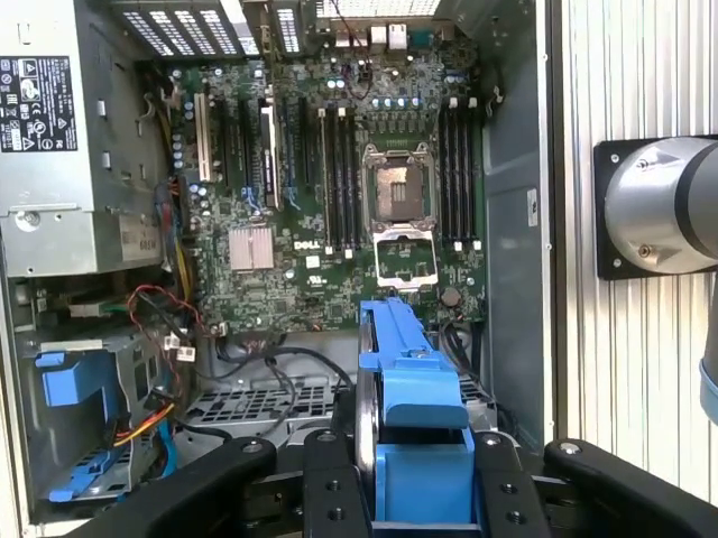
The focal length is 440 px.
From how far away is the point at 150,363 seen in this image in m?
0.384

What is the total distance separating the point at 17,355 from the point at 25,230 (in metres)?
0.092

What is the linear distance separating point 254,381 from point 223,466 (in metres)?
0.410

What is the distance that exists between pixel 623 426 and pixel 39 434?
601 mm

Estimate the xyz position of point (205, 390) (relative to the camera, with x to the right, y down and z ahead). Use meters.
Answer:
(-0.169, 0.130, 0.476)

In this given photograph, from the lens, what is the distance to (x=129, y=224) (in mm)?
359

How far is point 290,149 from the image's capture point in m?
0.450

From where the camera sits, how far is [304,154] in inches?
17.59

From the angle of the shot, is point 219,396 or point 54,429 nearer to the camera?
point 54,429

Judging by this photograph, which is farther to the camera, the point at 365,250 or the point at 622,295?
the point at 622,295

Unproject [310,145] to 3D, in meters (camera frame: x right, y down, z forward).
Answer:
(-0.052, -0.130, 0.452)

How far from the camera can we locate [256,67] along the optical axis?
0.446 meters

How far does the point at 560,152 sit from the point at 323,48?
10.26 inches

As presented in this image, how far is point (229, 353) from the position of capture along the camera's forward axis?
18.73 inches

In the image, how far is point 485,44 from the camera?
42.6 centimetres

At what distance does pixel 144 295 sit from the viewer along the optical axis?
0.378m

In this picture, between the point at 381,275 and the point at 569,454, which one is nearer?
the point at 569,454
